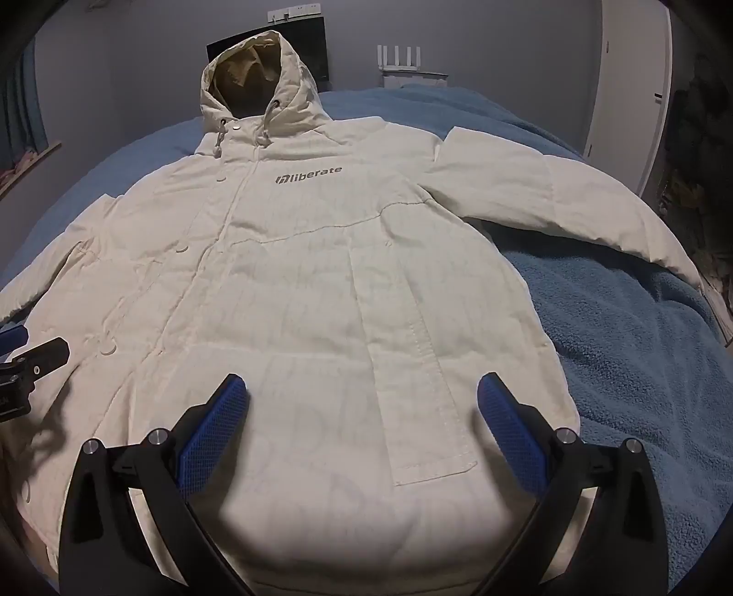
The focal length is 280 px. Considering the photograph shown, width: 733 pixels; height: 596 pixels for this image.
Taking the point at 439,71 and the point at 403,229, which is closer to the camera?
the point at 403,229

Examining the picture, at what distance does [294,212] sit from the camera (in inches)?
10.53

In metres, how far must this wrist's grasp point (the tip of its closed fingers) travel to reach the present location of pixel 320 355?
0.03

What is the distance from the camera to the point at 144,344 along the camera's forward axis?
15.6 cm

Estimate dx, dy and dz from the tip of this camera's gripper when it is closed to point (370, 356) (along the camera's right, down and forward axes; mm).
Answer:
(2, -8, 14)

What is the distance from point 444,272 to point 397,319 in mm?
51

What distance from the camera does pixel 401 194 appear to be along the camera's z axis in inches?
10.26

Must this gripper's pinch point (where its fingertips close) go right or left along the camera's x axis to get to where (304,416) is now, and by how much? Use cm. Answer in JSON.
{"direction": "left", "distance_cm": 2.9}

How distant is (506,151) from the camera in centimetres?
29.4

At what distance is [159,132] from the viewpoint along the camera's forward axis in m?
0.76

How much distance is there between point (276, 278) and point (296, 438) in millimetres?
118

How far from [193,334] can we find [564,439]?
0.654 ft

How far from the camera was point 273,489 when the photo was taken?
0.311 feet

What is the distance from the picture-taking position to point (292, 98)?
35.8 centimetres

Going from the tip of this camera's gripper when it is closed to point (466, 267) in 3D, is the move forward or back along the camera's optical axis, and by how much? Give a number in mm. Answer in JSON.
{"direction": "forward", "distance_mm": 57}

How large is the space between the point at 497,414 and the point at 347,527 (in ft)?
0.24

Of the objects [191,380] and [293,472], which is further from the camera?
[191,380]

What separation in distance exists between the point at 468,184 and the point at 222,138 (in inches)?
15.88

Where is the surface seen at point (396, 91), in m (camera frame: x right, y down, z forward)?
(0.093, -0.619, 0.673)

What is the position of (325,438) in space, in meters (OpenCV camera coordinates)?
(-0.018, 0.060, 0.113)

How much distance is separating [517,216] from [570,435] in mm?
206

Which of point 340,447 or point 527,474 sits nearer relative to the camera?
point 527,474

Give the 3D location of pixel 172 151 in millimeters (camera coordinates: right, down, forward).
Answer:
(-479, -371, 514)

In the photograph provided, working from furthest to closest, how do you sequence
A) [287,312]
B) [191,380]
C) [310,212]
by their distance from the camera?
1. [310,212]
2. [287,312]
3. [191,380]

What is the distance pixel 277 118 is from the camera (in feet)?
1.19

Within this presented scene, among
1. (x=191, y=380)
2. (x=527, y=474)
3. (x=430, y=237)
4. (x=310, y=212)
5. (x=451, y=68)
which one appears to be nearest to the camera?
(x=527, y=474)

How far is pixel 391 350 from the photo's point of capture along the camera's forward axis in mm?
146
